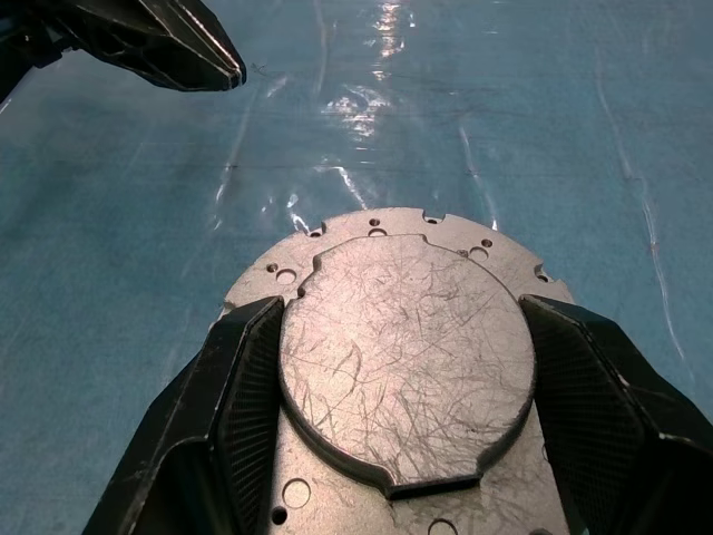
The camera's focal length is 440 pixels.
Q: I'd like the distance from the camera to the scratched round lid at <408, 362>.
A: 8.5 cm
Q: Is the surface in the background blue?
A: Yes, it is blue
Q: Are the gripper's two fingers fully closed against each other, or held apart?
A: Open, held apart
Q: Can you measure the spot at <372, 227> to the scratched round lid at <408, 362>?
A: 4.4 cm
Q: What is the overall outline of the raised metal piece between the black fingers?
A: Roughly round, with notches
